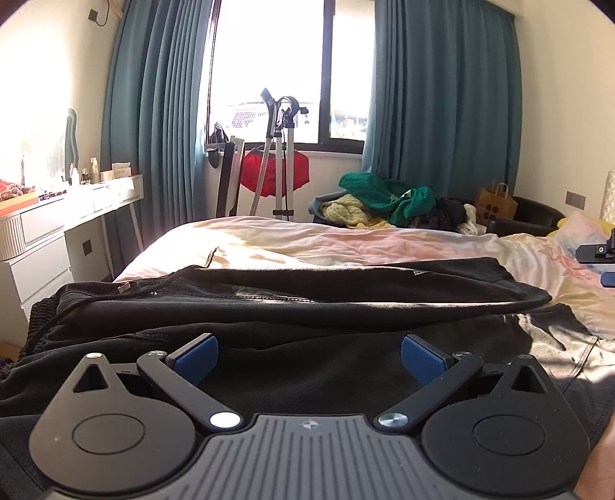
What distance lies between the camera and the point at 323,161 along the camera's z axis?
6.189 ft

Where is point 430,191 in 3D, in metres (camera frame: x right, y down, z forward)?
(0.689, -0.445, 1.508)

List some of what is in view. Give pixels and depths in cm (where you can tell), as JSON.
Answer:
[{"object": "garment steamer stand", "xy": [283, 162]}, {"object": "white desk", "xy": [58, 227]}, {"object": "bed", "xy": [346, 242], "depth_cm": 72.3}]

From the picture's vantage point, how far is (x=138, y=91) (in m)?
1.514

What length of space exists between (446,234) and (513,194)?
1.745 m

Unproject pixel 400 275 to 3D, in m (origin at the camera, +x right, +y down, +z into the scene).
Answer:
(0.162, 0.011, 0.501)

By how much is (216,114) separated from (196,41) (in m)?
0.624

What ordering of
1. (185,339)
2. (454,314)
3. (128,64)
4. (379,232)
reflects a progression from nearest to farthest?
(185,339)
(454,314)
(379,232)
(128,64)

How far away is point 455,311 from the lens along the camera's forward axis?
38.4cm

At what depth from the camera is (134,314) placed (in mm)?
287

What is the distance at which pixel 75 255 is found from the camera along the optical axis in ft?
4.699

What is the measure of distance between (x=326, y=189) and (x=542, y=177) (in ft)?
5.448

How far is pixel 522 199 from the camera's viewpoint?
66.50 inches

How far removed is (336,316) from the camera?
0.341 m

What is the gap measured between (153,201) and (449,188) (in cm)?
214.2

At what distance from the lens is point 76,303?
0.287 meters

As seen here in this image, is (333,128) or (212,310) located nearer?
(212,310)

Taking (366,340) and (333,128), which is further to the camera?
(333,128)
